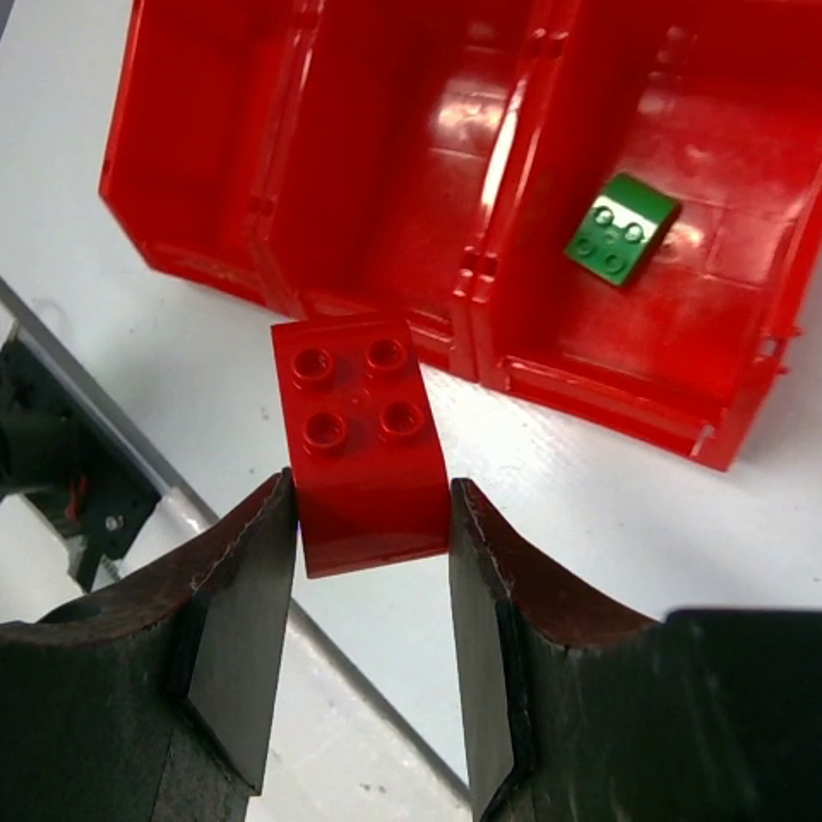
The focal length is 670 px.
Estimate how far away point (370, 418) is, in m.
0.150
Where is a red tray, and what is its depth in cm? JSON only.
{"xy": [317, 158], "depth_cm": 33.9}
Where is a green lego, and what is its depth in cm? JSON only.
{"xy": [629, 221], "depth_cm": 30.7}
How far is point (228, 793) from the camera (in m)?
0.091
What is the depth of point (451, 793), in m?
0.388
